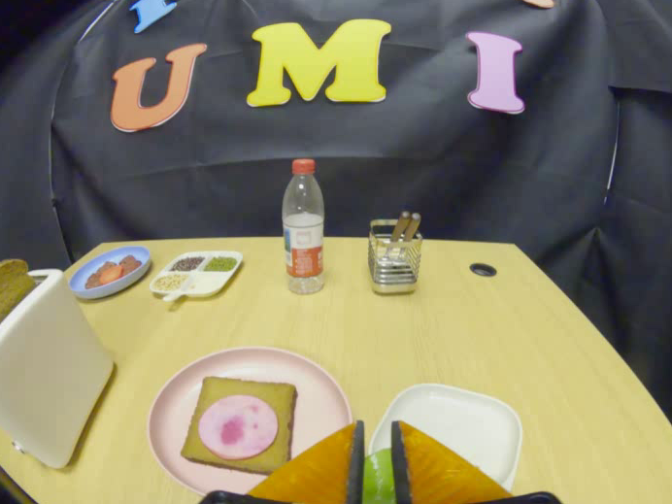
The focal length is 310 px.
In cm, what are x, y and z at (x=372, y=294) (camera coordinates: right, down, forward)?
(5.9, 8.0, 50.4)

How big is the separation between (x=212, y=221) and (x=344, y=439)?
2.716 ft

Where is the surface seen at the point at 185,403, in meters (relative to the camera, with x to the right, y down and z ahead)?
(-0.172, 0.175, 0.270)

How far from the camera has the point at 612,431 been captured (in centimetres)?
18.3

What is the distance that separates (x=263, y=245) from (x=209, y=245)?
0.142 metres

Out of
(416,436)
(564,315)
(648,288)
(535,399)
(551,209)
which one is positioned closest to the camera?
(416,436)

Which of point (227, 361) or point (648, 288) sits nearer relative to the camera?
point (227, 361)

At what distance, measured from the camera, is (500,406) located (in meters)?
0.253

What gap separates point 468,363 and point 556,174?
0.743 metres

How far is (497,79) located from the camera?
639 mm

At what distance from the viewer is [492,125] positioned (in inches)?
27.88

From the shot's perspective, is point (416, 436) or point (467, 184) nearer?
point (416, 436)

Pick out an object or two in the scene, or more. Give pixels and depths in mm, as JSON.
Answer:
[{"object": "round pink slice", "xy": [237, 426], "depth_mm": 234}, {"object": "white tray", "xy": [455, 423], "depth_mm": 248}]

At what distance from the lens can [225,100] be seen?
698 mm

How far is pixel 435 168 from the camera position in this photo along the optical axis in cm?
78.2

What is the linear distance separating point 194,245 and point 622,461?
0.905m

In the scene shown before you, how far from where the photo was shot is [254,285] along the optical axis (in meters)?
0.533

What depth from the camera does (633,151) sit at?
539 mm
